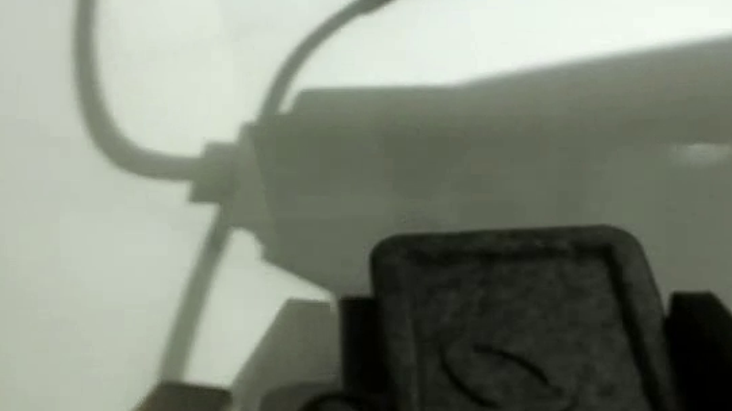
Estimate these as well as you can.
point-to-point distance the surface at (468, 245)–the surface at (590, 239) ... 2 cm.
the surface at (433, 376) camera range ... 15 cm.
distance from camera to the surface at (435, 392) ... 15 cm.
